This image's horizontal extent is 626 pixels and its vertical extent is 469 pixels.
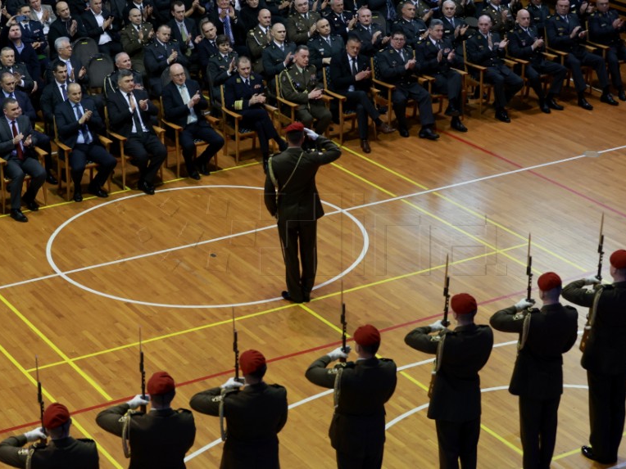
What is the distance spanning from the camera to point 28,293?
36.3 feet

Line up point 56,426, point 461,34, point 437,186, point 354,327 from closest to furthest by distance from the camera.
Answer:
point 56,426 < point 354,327 < point 437,186 < point 461,34

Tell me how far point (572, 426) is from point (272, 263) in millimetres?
3969

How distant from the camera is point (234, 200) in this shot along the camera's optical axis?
13.2 m

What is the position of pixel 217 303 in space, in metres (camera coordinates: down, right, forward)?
(0.67, -0.92, 10.95)

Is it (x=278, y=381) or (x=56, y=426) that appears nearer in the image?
(x=56, y=426)

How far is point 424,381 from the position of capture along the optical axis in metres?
9.60

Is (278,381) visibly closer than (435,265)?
Yes

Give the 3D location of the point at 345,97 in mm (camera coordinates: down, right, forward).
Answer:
(-1788, 423, 14798)

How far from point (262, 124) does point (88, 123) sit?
2214 mm

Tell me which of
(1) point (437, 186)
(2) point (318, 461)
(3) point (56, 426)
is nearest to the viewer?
(3) point (56, 426)

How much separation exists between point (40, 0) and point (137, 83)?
303cm

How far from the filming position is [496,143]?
15.1 metres

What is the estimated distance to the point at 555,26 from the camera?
16977mm

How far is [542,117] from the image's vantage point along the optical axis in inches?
636

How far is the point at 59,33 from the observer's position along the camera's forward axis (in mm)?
15352

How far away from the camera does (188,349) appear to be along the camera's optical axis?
33.2ft

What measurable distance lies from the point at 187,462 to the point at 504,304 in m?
3.93

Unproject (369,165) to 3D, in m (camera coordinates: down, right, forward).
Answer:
(-0.87, 0.72, 14.28)

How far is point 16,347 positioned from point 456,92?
786 cm

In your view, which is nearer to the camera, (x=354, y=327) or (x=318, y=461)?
(x=318, y=461)

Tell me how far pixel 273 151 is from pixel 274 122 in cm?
90

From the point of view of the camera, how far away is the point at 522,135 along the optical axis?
1544 cm
